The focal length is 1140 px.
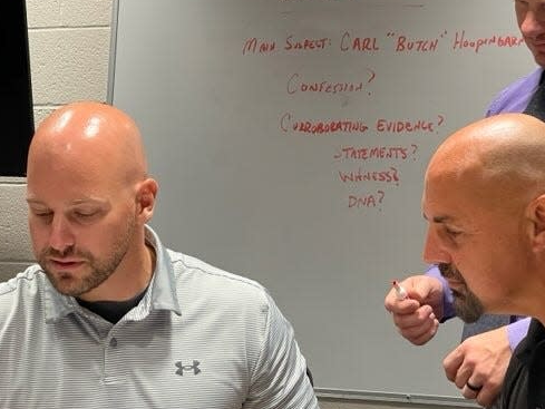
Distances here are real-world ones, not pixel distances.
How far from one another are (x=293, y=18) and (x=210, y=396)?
5.14 feet

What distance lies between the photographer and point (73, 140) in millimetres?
1837

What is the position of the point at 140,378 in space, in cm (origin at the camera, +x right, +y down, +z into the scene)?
(-20, 27, 177)

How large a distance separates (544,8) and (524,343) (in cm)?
67

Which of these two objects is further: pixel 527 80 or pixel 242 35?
pixel 242 35

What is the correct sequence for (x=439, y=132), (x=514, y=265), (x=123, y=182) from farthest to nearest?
1. (x=439, y=132)
2. (x=123, y=182)
3. (x=514, y=265)

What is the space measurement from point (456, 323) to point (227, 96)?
2.95 feet

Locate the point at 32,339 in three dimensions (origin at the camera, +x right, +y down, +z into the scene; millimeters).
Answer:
(-379, 214, 1822)

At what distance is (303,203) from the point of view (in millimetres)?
3044

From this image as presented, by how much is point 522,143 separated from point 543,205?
76mm

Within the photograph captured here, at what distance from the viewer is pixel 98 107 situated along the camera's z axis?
1.93 metres

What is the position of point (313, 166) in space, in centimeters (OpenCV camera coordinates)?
(11, -10, 304)

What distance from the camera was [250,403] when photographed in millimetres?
1810

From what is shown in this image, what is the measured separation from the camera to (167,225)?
3.21 meters

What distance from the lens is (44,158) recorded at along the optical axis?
5.99ft

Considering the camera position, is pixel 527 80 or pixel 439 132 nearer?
pixel 527 80

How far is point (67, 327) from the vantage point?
183cm

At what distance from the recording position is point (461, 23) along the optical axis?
9.58 feet

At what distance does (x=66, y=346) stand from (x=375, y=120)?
4.56ft

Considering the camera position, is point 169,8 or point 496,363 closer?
point 496,363

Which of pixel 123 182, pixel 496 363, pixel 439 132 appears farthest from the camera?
pixel 439 132

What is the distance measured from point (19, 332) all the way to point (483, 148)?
0.87m

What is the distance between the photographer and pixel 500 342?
1606 mm
